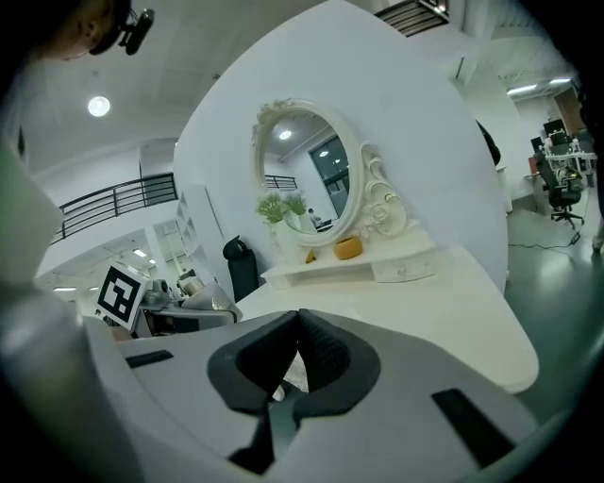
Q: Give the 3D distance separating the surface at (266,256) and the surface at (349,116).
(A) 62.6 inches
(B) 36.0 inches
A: B
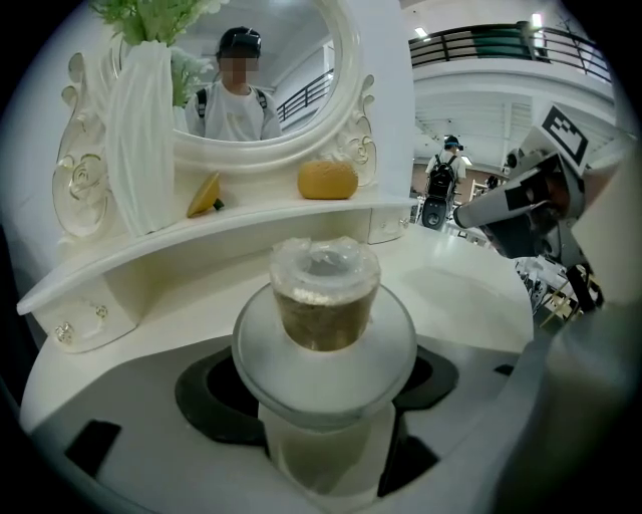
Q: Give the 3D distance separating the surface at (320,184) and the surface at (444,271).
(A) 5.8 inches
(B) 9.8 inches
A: B
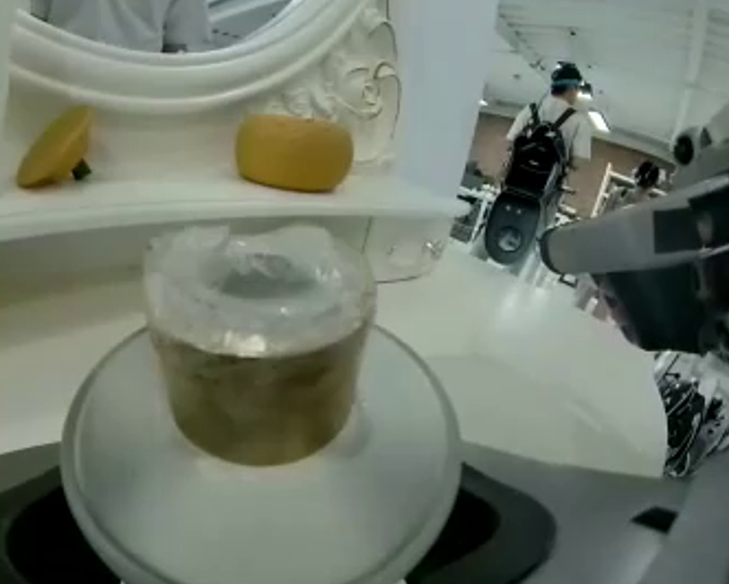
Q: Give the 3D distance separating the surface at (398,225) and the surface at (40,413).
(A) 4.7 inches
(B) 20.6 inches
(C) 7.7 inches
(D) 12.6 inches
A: D
